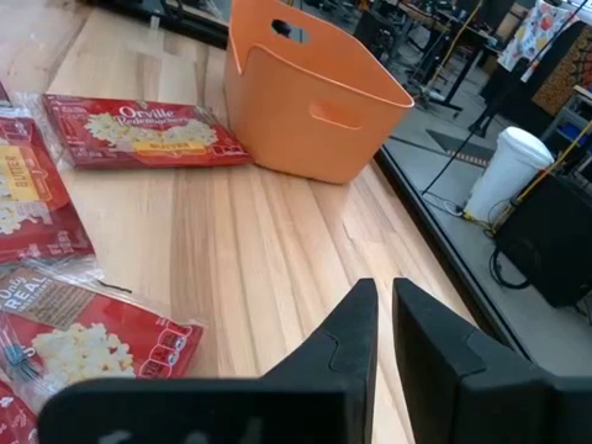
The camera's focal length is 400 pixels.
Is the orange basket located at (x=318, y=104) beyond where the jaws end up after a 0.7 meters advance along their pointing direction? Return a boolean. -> false
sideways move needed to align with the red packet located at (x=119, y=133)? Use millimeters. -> 211 to the left
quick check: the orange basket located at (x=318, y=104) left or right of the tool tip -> left
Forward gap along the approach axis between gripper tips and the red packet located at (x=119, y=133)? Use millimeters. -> 253
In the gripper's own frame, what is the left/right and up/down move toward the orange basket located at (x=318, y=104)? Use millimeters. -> 41 to the left, 29 up
